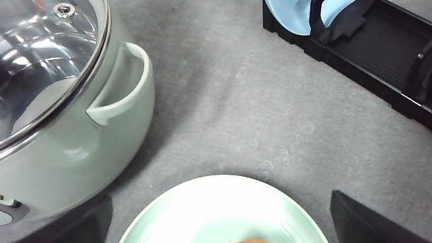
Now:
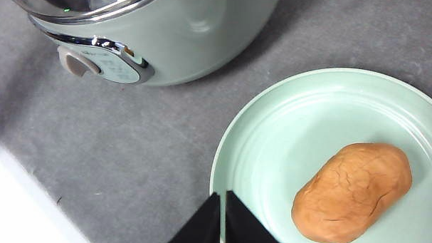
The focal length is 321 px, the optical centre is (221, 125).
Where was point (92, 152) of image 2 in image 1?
out of view
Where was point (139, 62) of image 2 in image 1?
[10, 203]
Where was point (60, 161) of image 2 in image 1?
out of view
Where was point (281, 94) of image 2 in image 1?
[163, 207]
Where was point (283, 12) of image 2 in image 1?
[158, 130]
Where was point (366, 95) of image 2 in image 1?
[235, 195]
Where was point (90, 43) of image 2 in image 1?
out of view
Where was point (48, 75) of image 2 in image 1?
out of view
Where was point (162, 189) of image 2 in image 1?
out of view
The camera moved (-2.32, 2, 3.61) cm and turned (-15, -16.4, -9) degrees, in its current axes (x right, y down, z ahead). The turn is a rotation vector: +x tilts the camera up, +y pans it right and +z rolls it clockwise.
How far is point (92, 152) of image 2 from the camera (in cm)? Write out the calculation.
Same point in image 1: out of view, so can't triangulate
Estimated depth ≈ 36.5 cm
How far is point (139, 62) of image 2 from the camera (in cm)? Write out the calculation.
Same point in image 1: (10, 203)
Lens distortion: small
Corrected for the turn = (10, 203) rotated by (15, 16.4, 9) degrees = (124, 91)
Parallax in y = 91 − 62 = 29 px
Pixels from centre = 91 − 125 = -34 px
Depth = (focal length × move down − pixels from centre × move ahead) / parallax = (321 × 2 − (-34) × 3.61) / 29 = (642 − (-122.74)) / 29 = 764.74 / 29 = 26.4 cm
